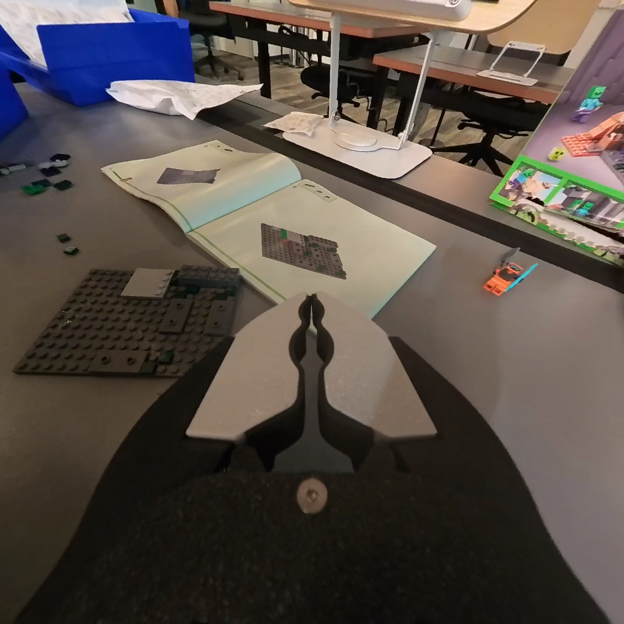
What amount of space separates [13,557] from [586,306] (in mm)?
427

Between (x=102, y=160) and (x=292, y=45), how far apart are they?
6.175 feet

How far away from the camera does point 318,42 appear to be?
4.820 ft

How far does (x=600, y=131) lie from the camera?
10.26 inches

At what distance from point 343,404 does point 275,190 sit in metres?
0.321

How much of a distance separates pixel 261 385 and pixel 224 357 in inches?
0.73

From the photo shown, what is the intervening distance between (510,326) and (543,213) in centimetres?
19.2

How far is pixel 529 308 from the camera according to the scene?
237 mm

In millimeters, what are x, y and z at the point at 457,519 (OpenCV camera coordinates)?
(26, 37, 46)

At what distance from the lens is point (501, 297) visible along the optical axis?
0.244 metres

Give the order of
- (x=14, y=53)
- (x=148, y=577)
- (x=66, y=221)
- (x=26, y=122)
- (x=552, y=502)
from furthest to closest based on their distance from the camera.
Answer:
(x=14, y=53) → (x=26, y=122) → (x=66, y=221) → (x=552, y=502) → (x=148, y=577)

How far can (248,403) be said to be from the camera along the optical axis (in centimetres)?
7.2

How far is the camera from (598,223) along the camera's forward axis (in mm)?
278

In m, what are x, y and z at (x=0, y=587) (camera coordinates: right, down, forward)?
(-0.133, 0.118, 0.112)

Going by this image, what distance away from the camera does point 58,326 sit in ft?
0.628

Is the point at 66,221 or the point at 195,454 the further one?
the point at 66,221

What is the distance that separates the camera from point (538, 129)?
0.292 m

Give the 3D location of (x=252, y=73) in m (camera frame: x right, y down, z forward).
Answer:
(-0.852, -3.429, 3.761)

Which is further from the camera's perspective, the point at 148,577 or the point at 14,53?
the point at 14,53

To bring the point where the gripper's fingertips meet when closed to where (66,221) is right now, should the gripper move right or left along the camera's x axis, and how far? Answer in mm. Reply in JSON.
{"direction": "left", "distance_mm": 254}

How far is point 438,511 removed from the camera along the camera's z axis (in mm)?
47

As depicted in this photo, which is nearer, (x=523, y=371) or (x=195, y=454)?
(x=195, y=454)

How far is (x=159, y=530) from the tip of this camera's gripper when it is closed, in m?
0.112

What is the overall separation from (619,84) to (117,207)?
0.512 metres

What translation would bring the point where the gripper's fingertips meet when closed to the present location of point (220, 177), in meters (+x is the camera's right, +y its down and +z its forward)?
(-0.108, -0.149, 0.162)

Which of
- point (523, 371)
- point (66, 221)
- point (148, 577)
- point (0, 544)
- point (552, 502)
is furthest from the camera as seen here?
point (66, 221)

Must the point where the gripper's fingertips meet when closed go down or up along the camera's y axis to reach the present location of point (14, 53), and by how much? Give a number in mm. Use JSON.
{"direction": "up", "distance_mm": 492}
